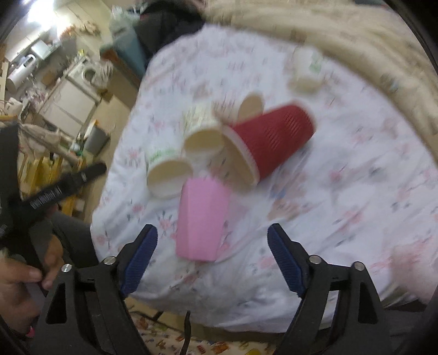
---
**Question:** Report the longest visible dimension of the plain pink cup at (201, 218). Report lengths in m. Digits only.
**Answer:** 0.100

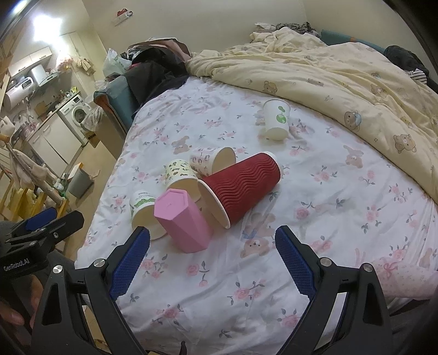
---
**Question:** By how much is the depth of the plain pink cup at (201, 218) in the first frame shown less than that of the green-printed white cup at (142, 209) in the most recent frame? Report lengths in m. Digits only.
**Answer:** 0.054

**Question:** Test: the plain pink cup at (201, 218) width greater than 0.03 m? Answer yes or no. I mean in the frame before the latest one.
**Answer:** Yes

